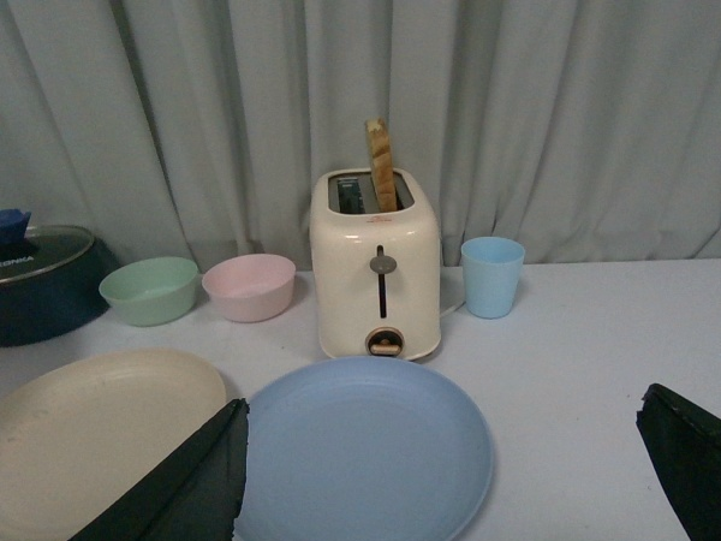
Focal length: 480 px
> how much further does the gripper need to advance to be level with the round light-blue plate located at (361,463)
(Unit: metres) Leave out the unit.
0.204
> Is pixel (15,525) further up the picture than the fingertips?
no
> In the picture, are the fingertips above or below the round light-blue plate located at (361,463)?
above
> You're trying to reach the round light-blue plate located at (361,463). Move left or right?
left
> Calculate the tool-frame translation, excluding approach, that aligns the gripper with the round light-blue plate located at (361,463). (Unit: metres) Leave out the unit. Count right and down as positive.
[-0.029, 0.259]
